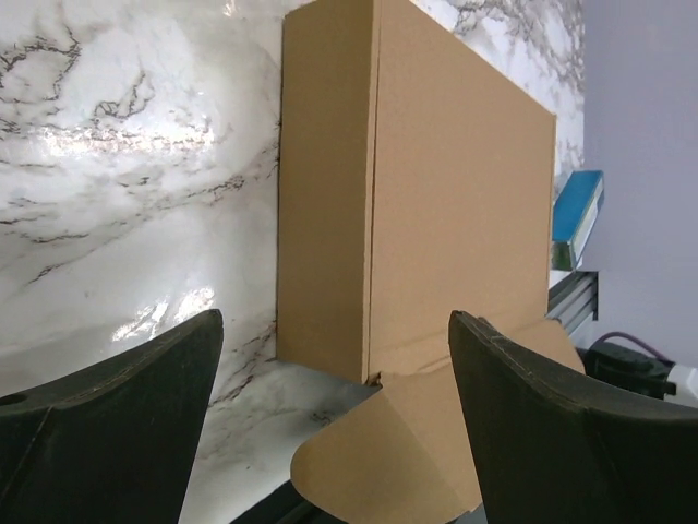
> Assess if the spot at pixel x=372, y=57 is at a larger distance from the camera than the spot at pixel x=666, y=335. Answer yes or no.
no
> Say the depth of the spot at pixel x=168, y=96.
around 181 millimetres
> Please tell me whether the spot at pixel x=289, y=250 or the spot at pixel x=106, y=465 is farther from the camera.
the spot at pixel x=289, y=250
